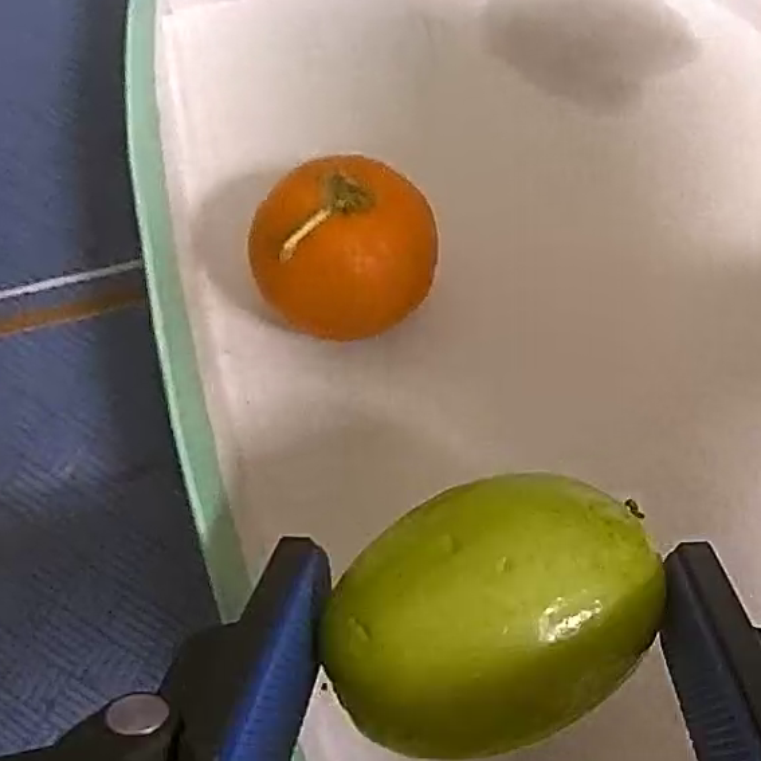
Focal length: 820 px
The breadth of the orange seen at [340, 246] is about 3 cm.
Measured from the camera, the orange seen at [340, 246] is 14 cm away.
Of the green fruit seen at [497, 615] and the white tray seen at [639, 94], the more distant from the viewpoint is the white tray.
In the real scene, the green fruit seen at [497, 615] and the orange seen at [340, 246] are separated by 7 cm, point to point.
